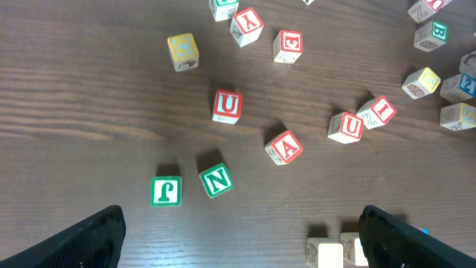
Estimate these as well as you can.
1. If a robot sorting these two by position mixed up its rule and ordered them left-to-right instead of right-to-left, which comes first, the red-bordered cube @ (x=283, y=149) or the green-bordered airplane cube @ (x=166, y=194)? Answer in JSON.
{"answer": "the green-bordered airplane cube"}
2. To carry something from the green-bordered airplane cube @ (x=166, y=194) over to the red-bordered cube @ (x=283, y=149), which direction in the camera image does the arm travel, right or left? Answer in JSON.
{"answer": "right"}
